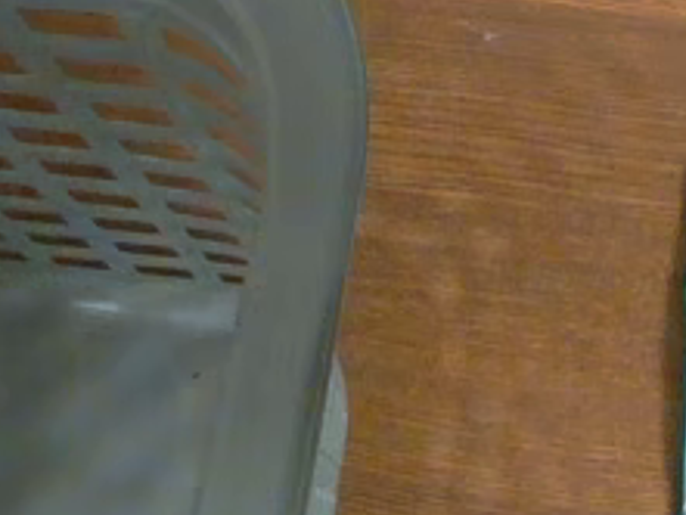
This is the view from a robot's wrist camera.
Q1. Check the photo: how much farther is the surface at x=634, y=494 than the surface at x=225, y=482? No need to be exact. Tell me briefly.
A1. About 0.26 m further away.

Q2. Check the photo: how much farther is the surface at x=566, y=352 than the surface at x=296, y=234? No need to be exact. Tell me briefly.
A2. About 0.28 m further away.

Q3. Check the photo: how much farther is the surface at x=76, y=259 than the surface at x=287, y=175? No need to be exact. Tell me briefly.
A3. About 0.29 m further away.

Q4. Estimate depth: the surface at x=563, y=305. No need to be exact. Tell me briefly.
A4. 0.44 m, roughly.

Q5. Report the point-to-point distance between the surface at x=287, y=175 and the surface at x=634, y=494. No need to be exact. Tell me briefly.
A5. Estimated: 0.30 m.

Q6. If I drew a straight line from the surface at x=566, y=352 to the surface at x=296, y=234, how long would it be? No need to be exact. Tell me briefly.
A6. Roughly 0.30 m in a straight line.

